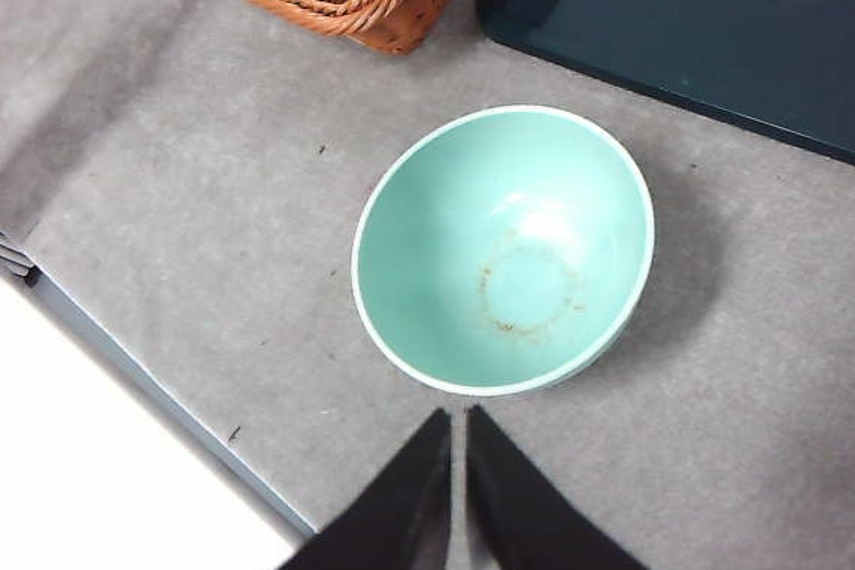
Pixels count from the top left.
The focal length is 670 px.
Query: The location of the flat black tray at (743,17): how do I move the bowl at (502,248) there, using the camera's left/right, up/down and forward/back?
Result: 0.112 metres right, 0.107 metres up, 0.002 metres back.
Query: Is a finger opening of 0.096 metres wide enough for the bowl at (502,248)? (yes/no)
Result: No.
